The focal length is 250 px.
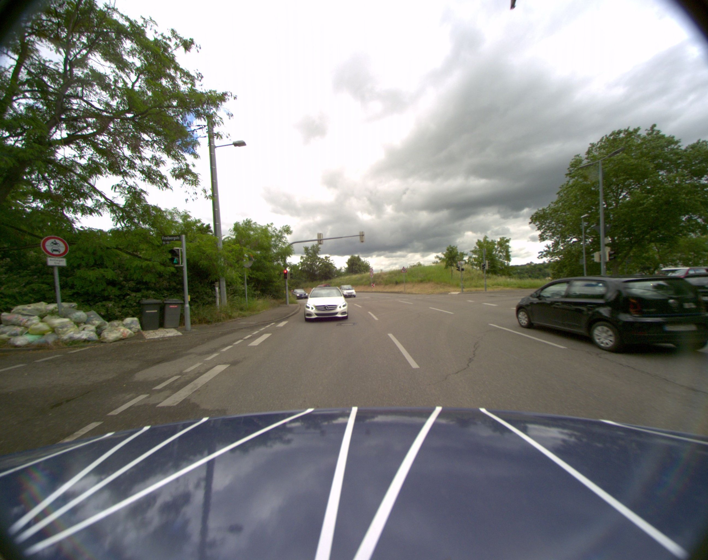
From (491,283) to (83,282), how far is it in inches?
1264

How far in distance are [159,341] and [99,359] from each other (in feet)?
5.58

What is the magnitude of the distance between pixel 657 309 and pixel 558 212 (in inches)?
1578

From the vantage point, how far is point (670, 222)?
25234 millimetres

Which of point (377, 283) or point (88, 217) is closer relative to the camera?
point (88, 217)

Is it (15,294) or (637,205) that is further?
(637,205)

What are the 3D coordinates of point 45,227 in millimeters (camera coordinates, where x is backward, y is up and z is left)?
(-7321, 1626, 9129)

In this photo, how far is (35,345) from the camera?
6.33m

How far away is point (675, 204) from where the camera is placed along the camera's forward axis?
2389 cm

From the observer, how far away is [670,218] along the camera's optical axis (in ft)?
87.0

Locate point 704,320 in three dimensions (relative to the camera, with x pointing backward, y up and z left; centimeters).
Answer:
(-356, -54, -498)

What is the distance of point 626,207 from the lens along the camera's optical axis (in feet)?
83.8

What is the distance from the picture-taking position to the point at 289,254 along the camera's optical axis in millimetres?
18059

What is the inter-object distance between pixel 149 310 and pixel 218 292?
3.77 metres

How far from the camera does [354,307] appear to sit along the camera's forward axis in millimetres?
17229

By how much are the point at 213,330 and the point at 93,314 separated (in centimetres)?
337

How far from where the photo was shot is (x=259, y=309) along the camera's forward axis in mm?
14178

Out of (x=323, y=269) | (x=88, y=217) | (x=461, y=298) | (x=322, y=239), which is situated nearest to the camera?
(x=88, y=217)

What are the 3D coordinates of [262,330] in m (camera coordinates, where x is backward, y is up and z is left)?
(-9.48, -1.81, 3.55)

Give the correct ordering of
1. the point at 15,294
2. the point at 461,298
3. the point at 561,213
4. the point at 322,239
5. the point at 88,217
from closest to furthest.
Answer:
the point at 15,294, the point at 88,217, the point at 461,298, the point at 322,239, the point at 561,213

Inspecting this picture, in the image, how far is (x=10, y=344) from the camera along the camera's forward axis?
239 inches

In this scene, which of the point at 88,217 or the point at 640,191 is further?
the point at 640,191

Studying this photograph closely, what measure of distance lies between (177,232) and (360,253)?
57435mm
